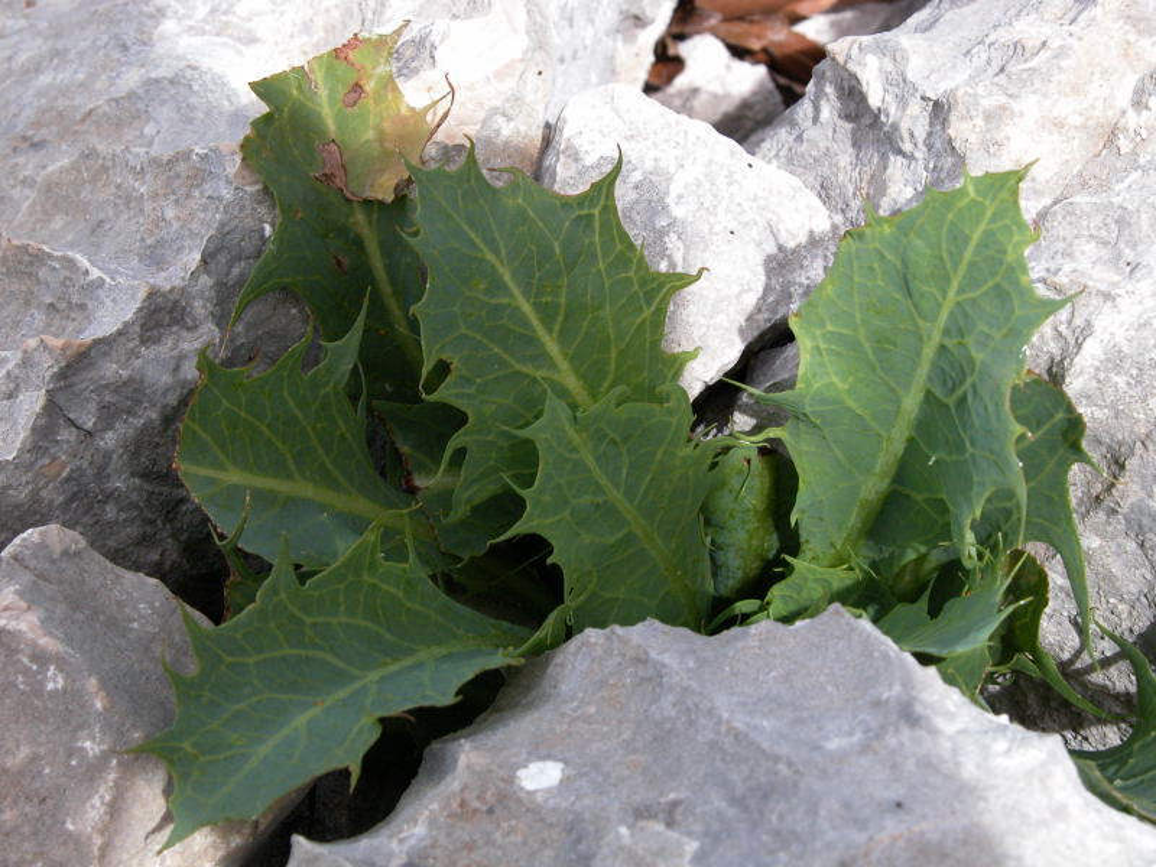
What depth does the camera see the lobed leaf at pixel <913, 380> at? about 41.8 centimeters
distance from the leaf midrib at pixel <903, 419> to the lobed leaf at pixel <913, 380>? about 1.0 centimeters
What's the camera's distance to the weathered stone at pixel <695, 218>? about 48.1 centimeters
